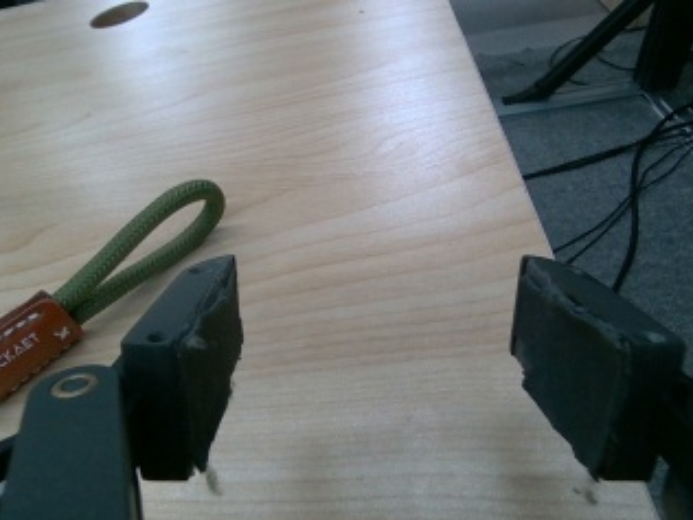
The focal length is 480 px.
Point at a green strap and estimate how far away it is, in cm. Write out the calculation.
Location: (86, 295)
Edge pixels: (69, 312), (219, 187)
Size in the image = √((219 - 69)² + (312 - 187)²) = 195 px
Physical size ≈ 6.4 cm
Distance = focal length × physical size / size in the image = 480 × 6.4 / 195 = 15.8 cm
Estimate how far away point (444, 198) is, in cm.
17.5
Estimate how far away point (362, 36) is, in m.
0.277
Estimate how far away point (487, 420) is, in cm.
12.0
